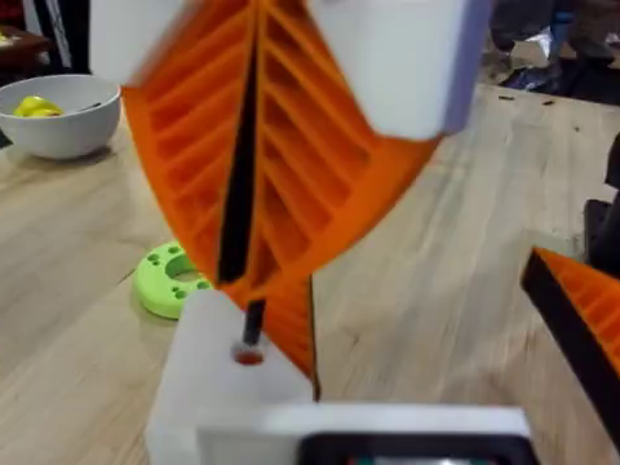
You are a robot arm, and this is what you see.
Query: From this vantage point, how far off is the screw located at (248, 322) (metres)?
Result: Roughly 0.129 m from the viewpoint.
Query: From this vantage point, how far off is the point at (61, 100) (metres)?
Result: Roughly 0.637 m from the viewpoint.
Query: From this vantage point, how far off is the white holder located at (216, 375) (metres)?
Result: Roughly 0.120 m from the viewpoint.
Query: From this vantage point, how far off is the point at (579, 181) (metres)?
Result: Roughly 0.608 m from the viewpoint.
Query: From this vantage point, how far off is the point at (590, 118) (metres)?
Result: Roughly 0.792 m from the viewpoint.
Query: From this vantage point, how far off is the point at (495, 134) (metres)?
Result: Roughly 0.714 m from the viewpoint.
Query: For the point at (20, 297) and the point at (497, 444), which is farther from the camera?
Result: Looks like the point at (20, 297).
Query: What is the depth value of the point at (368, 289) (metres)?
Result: About 0.423 m from the camera.
